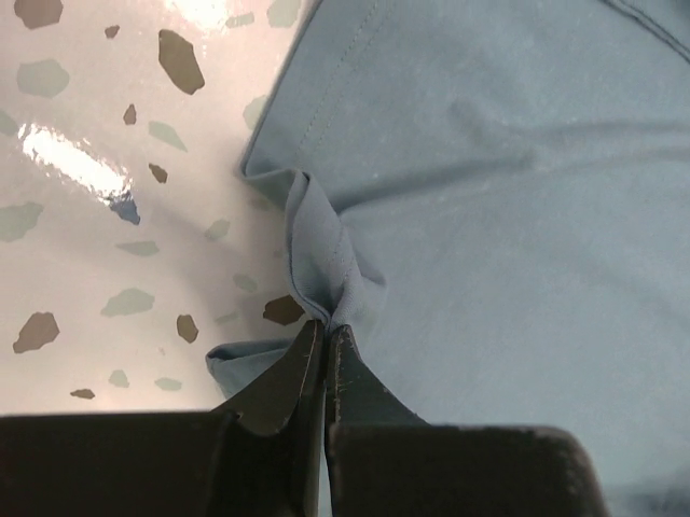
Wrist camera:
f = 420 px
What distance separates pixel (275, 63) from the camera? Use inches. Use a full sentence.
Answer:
From the viewpoint of this photo, pixel (275, 63) is 6.1 inches away.
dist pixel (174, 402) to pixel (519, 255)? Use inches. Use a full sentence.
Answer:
The straight-line distance between pixel (174, 402) and pixel (519, 255) is 7.2 inches.
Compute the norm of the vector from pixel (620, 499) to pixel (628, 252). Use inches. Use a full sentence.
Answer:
Taking depth into account, pixel (620, 499) and pixel (628, 252) are 9.2 inches apart.
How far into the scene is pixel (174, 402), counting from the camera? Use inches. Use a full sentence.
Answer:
From the look of it, pixel (174, 402) is 7.5 inches from the camera.
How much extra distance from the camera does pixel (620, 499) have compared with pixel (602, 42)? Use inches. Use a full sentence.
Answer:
Pixel (620, 499) is more remote from the camera than pixel (602, 42) by 6.1 inches.
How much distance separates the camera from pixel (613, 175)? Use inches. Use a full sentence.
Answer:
Measured from the camera, pixel (613, 175) is 8.6 inches away.
